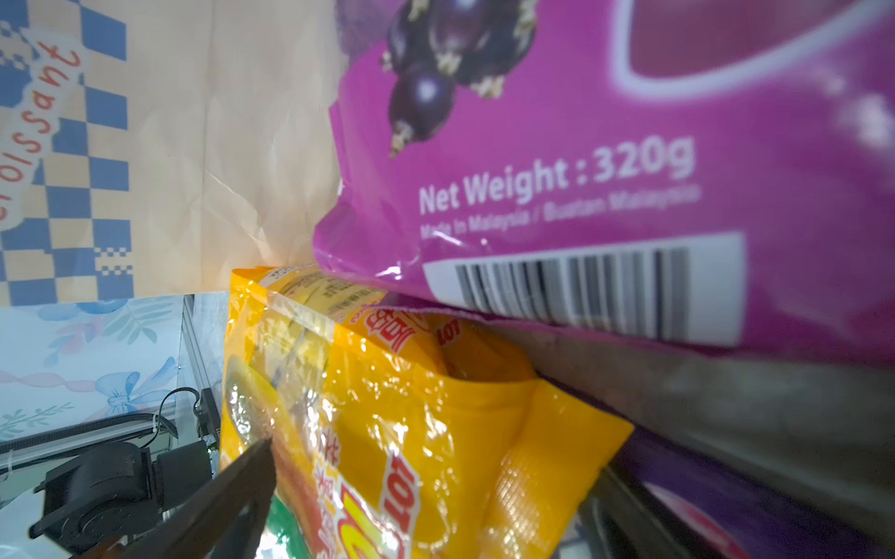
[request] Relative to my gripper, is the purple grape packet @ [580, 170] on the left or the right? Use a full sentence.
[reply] The lateral correction needed for the purple grape packet @ [580, 170] is to the right.
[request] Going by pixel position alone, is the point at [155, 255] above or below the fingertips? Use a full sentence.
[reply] The point at [155, 255] appears above the fingertips in the camera image.
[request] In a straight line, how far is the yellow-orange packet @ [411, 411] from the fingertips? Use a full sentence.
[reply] The yellow-orange packet @ [411, 411] is located 3.3 cm from the end effector's fingertips.
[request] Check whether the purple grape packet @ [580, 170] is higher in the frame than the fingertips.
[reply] Yes.
